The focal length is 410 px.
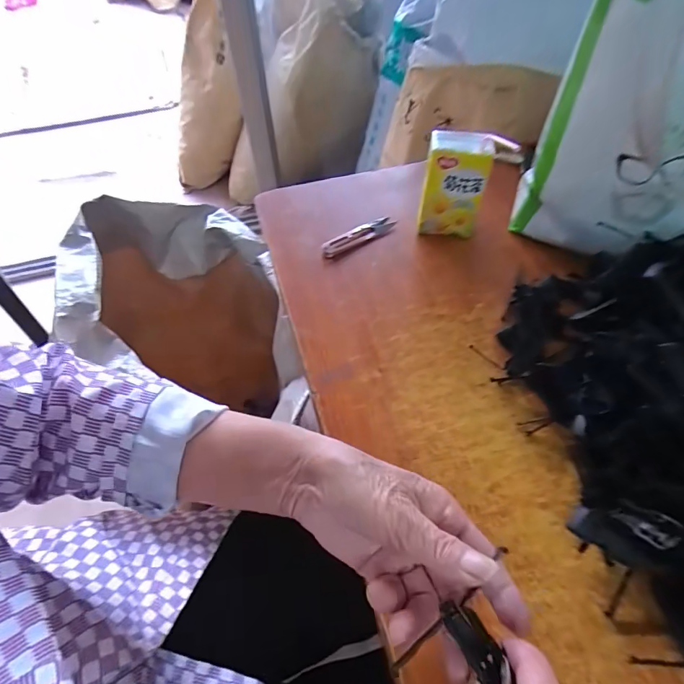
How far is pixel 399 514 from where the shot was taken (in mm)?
227

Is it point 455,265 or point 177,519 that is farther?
point 455,265

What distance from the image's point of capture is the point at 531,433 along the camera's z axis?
1.174 ft

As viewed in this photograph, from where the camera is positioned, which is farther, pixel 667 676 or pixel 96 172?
pixel 96 172

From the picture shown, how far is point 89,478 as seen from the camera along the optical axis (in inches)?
10.58

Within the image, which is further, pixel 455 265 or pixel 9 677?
pixel 455 265

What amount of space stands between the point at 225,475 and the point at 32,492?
5.63 inches

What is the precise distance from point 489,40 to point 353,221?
0.49 meters

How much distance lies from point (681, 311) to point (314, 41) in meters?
1.07

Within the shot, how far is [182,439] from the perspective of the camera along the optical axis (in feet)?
0.87

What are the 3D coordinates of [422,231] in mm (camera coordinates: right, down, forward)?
(96, -133, 494)

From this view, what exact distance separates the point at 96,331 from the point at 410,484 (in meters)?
0.40

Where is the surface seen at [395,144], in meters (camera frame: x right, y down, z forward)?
(0.099, -0.368, 0.768)

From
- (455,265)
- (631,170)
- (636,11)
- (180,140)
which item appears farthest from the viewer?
(180,140)

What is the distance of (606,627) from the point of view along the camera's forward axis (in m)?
0.28

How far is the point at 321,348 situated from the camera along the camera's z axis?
41.3 cm

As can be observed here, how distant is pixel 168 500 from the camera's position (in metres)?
0.28

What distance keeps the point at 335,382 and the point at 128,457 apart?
0.603 ft

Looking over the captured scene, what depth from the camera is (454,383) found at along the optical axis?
39.0 cm

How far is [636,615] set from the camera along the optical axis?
28.5 centimetres

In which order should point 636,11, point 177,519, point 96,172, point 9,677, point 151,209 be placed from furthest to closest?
point 96,172 > point 151,209 > point 177,519 > point 636,11 > point 9,677

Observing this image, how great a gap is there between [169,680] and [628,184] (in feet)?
1.82

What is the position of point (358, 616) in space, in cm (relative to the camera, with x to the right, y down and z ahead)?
(1.9, 30.5, 45.9)
